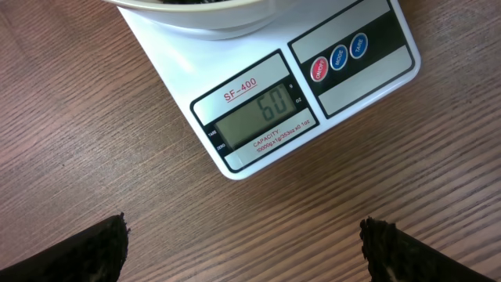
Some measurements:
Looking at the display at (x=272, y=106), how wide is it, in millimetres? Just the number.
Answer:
19
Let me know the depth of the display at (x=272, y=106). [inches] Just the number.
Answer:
6.4
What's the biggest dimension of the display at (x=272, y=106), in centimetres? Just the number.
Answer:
5.0
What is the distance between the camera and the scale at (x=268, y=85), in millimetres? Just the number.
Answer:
161
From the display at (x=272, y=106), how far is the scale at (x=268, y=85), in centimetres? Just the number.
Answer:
1.3
